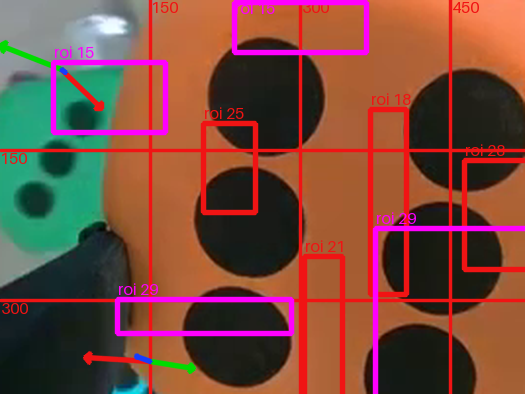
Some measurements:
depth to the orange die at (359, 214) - 3.8in
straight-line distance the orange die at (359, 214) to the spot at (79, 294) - 1.6in
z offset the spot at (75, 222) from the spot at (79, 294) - 8.4in
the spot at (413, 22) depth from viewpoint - 3.4in
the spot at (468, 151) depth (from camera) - 3.5in
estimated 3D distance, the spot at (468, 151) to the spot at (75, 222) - 9.4in
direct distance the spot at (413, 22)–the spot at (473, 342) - 1.9in
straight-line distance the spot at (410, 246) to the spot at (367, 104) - 0.9in
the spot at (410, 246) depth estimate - 3.8in
